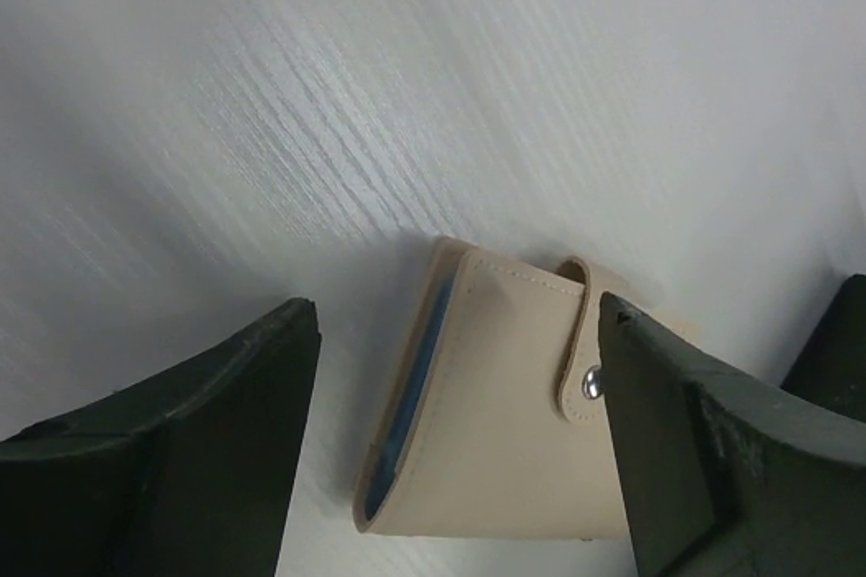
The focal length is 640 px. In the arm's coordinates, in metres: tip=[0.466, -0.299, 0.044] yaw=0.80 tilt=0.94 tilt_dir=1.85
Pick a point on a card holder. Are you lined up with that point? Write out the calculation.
Card holder: at (483, 420)
Going straight down, the gripper lands at: (437, 308)
Error right in the image ≈ 0.013 m
Error up in the image ≈ -0.031 m
Image right, in the arm's axes = (cos(yaw), sin(yaw)) = (cos(0.80), sin(0.80)) = (0.697, 0.717)
Image up, in the arm's axes = (-sin(yaw), cos(yaw)) = (-0.717, 0.697)
Move = error right × image right + error up × image up = 0.013 × (0.697, 0.717) + (-0.031) × (-0.717, 0.697) = (0.031, -0.012) m
New position = tip + move = (0.466, -0.299) + (0.031, -0.012) = (0.497, -0.311) m
Length of the move = √(0.031² + (-0.012)²) = 0.033 m
Lined up (within 0.02 m)? 0.033 ≥ 0.02, so no
